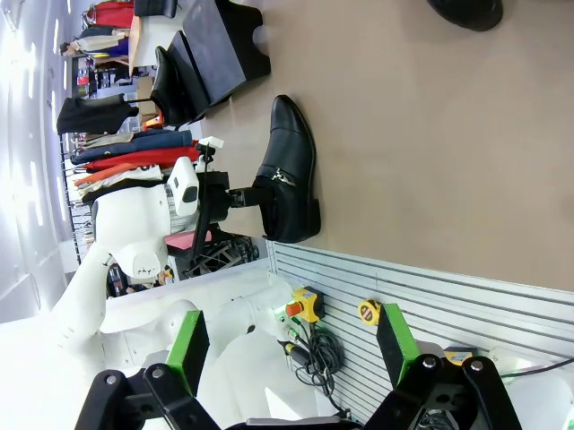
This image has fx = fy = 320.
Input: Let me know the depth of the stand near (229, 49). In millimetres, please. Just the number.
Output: 599
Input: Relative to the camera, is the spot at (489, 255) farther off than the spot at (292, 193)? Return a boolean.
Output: False
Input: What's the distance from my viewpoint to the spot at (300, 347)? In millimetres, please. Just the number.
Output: 1058
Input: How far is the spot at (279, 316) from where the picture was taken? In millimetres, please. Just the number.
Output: 967
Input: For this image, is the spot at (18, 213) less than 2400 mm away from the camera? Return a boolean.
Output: False
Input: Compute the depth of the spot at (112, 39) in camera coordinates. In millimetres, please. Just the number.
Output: 3492
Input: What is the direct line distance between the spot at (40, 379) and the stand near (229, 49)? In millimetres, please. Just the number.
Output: 1826
